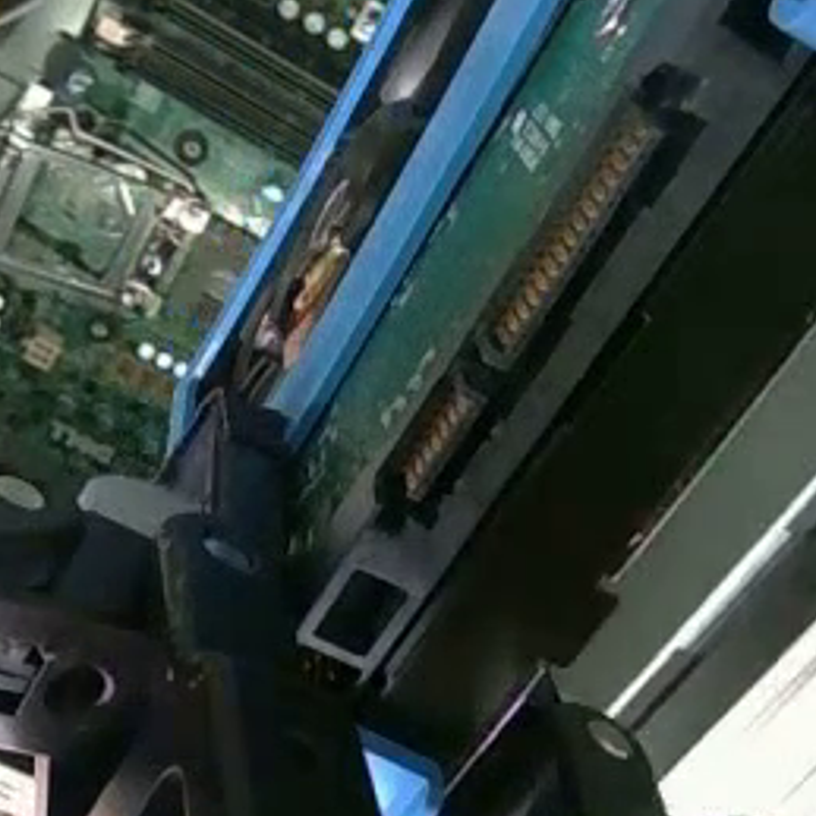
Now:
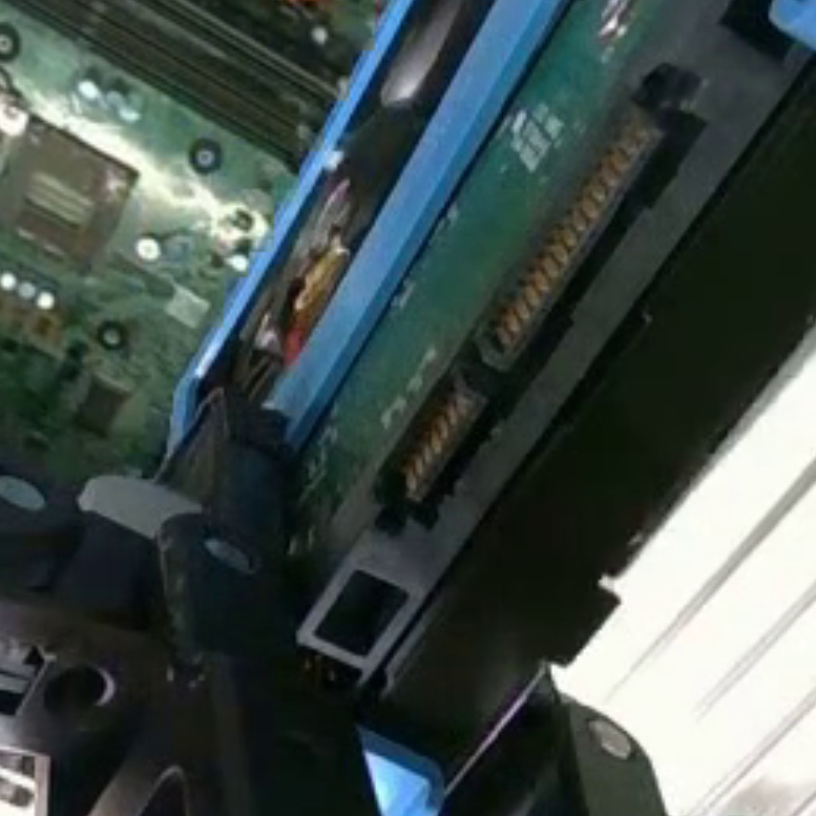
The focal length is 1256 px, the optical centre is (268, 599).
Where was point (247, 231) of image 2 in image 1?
hidden
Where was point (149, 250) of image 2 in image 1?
hidden
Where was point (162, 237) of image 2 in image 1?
hidden
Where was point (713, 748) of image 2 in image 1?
out of view
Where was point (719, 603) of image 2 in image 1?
out of view
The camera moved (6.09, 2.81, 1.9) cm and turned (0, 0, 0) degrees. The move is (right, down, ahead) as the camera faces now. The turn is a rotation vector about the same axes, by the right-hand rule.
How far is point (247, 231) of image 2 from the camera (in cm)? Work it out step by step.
Match in image 1: hidden, so can't triangulate
Estimated depth ≈ 44.0 cm
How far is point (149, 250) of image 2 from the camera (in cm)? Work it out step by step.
Match in image 1: hidden, so can't triangulate
Estimated depth ≈ 44.2 cm
